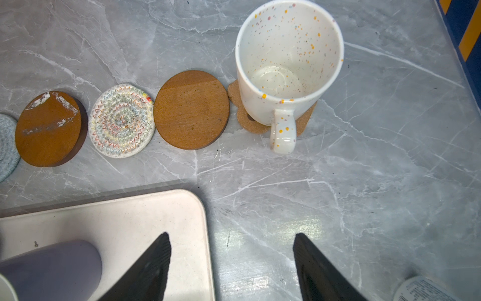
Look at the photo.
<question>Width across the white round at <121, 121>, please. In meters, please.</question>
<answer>0.102 m or so.</answer>
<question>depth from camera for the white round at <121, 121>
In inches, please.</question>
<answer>9.9 in or so.</answer>
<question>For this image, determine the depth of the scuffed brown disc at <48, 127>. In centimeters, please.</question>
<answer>It's 25.4 cm away.</answer>
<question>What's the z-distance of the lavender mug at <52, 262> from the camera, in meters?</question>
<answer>The depth is 0.176 m.</answer>
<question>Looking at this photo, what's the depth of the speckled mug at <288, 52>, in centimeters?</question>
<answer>It's roughly 20.3 cm from the lens.</answer>
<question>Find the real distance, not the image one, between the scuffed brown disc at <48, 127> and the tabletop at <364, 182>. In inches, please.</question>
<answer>17.8 in</answer>
